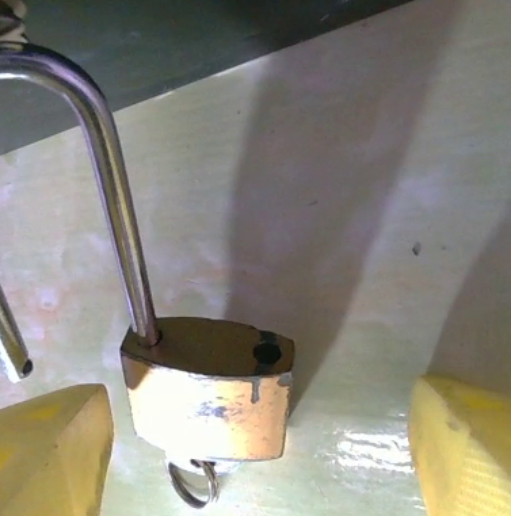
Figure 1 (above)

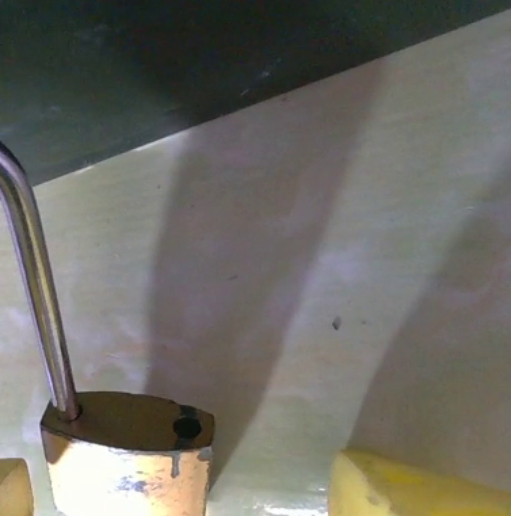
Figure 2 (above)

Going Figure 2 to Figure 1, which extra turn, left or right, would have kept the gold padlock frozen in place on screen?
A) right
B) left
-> A) right
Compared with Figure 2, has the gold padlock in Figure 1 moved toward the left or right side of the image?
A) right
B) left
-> A) right
